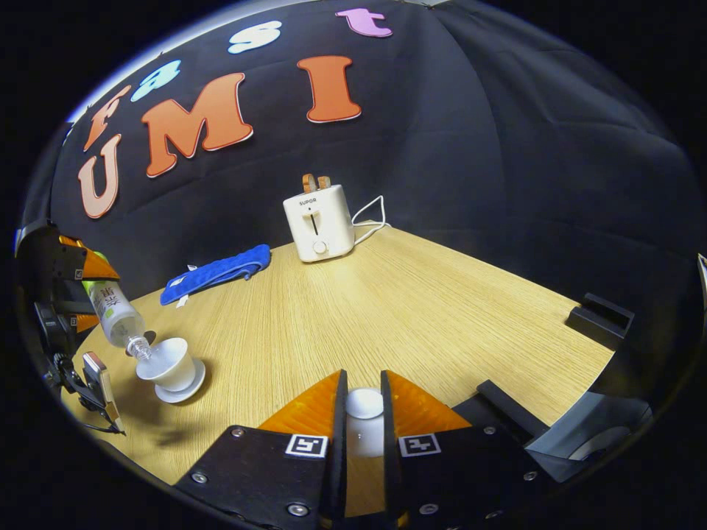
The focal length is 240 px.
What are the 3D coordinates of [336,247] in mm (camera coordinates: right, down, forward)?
(-39, -46, 546)

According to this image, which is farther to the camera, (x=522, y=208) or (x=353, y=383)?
(x=522, y=208)

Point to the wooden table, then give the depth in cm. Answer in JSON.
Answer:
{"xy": [417, 309], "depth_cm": 27.0}

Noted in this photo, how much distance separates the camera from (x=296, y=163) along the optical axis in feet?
2.277

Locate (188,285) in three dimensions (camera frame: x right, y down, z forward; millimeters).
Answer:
(-473, 62, 554)

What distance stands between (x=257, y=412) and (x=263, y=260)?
0.539m

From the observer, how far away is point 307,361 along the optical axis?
22.1 cm

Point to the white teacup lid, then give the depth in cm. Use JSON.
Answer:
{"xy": [364, 404], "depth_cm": 10.5}

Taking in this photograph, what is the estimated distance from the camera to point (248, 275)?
0.566 meters

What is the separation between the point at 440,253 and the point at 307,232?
29.7cm

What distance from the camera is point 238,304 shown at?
1.369ft

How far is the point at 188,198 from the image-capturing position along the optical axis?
60.7 centimetres

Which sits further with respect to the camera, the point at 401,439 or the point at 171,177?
the point at 171,177

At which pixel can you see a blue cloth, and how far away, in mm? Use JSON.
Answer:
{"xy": [216, 271], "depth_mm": 590}

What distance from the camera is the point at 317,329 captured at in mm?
280

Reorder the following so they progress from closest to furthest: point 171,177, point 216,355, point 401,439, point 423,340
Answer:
1. point 401,439
2. point 423,340
3. point 216,355
4. point 171,177

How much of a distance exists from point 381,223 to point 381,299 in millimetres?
519

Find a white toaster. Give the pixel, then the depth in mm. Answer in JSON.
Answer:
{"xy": [318, 223], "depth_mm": 524}

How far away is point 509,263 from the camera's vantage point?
68.9 cm

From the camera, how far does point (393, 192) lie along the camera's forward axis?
85.2 cm

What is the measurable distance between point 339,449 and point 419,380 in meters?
0.121
